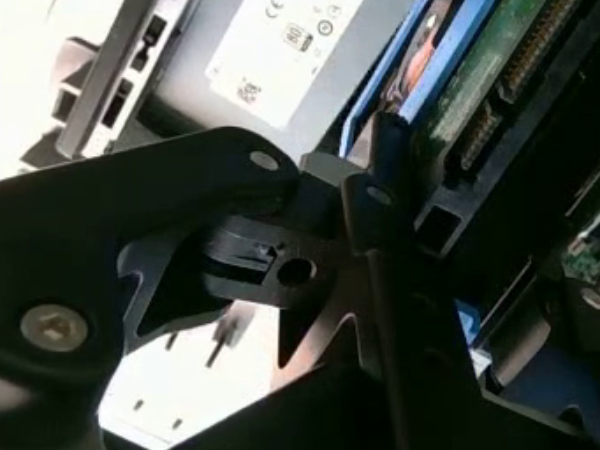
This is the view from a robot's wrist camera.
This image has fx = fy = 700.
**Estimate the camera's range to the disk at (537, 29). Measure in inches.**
About 4 inches from the camera.

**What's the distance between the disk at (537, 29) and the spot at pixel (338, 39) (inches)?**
The distance is about 8 inches.

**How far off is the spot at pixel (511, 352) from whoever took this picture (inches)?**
About 5 inches from the camera.

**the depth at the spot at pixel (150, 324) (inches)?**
That's 4 inches.

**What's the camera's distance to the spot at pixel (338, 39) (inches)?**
The depth is 12 inches.

